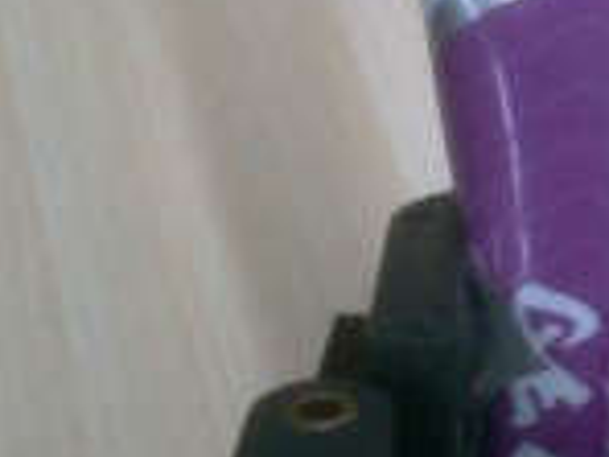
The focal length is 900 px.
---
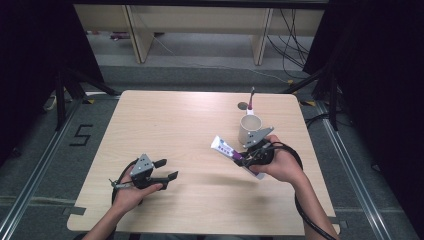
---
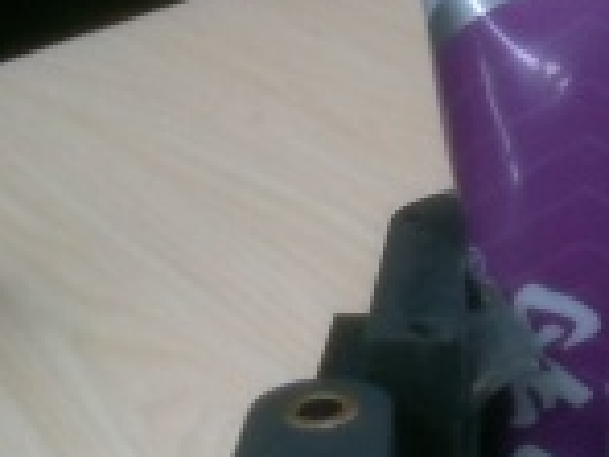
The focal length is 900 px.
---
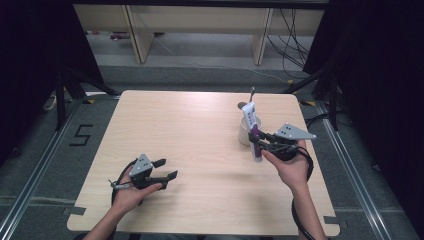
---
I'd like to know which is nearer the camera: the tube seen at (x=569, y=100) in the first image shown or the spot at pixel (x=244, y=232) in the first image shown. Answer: The tube seen at (x=569, y=100) in the first image shown.
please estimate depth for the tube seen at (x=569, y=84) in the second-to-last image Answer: 77 mm.
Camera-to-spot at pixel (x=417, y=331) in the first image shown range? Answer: 73 mm.
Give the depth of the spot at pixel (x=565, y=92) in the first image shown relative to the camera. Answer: 76 mm.
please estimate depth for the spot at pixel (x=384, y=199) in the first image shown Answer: 211 mm.
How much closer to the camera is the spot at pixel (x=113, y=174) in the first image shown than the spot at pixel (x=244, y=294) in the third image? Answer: 157 mm.
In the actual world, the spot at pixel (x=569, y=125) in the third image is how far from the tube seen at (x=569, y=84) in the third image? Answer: 4 mm.
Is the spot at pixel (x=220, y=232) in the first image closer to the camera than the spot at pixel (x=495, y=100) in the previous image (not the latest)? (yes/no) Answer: No.
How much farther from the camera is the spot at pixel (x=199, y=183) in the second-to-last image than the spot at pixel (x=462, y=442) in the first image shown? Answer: 379 mm.
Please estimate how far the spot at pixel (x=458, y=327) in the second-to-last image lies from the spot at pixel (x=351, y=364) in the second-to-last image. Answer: 11 mm.
